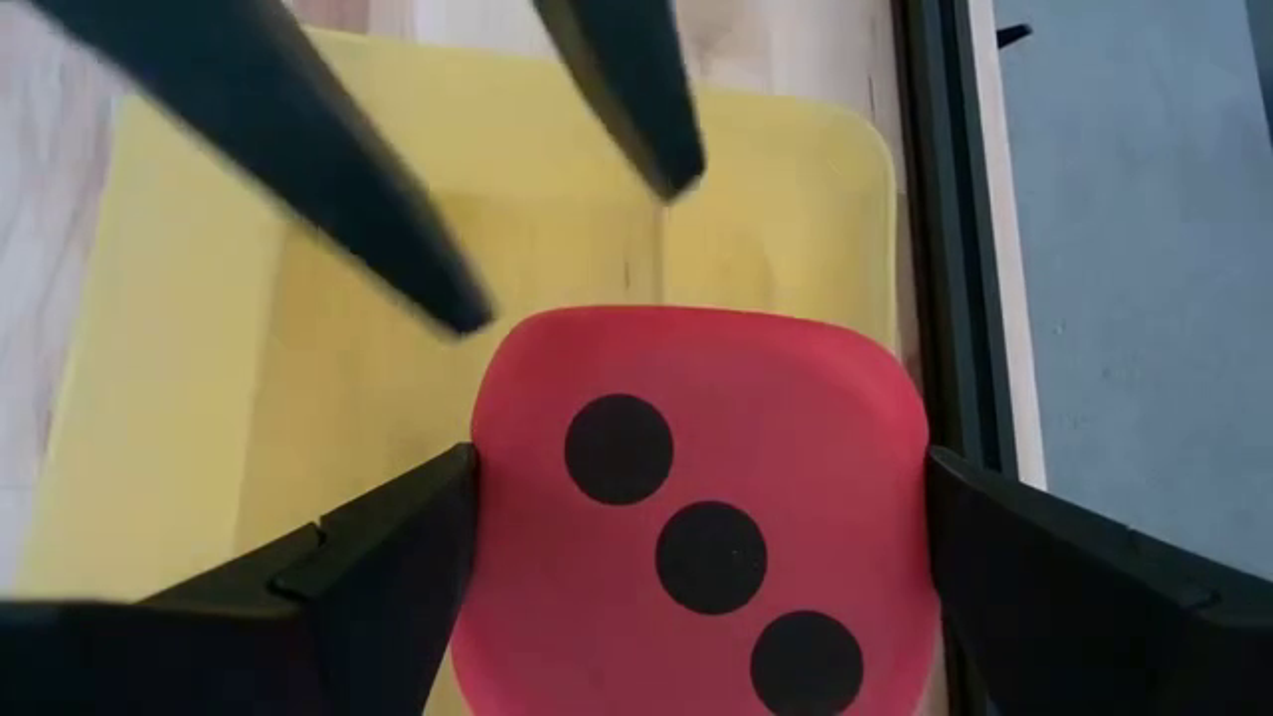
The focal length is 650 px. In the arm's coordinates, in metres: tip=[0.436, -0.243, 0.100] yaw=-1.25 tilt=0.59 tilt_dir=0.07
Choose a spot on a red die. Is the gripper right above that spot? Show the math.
Red die: pixel (697, 537)
Where the gripper would land: (702, 469)
Offset right in the image ≈ -0.003 m
Offset up in the image ≈ -0.011 m
Image right, in the arm's axes = (cos(yaw), sin(yaw)) = (cos(-1.25), sin(-1.25)) = (0.315, -0.949)
Image up, in the arm's axes = (-sin(yaw), cos(yaw)) = (0.949, 0.315)
Move = offset right × image right + offset up × image up = -0.003 × (0.315, -0.949) + (-0.011) × (0.949, 0.315) = (-0.011, -0.001) m
Target = tip + move = (0.436, -0.243) + (-0.011, -0.001) = (0.425, -0.244) m
Distance to move = √((-0.011)² + (-0.001)²) = 0.011 m
Lined up (within 0.02 m)? 0.011 < 0.02, so yes
